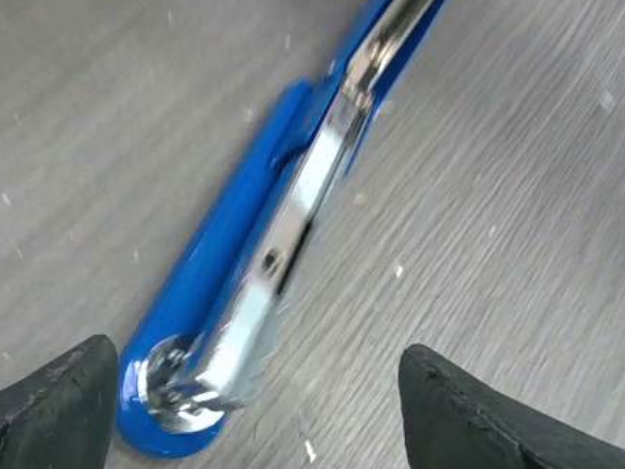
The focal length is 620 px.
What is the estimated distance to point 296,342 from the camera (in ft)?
0.714

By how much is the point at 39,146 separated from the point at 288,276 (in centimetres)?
10.2

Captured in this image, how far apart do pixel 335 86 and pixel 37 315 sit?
14.0 centimetres

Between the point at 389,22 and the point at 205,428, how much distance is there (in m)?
0.178

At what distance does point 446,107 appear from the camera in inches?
11.36

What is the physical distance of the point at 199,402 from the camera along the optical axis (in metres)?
0.185

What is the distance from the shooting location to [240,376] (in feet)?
0.614

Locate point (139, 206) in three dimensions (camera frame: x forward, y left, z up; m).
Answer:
(0.222, 0.063, 0.010)

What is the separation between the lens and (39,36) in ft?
0.788

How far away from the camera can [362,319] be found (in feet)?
0.752

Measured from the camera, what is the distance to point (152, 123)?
239 millimetres

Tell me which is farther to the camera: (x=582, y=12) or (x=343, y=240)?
(x=582, y=12)

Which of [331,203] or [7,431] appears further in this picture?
[331,203]

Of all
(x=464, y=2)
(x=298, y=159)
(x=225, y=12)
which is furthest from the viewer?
(x=464, y=2)

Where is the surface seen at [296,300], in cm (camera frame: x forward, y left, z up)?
(22.5, 0.6, -2.4)

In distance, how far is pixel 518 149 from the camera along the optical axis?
0.953ft

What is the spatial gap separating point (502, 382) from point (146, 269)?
13.9 centimetres

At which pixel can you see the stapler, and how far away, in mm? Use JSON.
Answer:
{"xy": [230, 242], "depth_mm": 216}
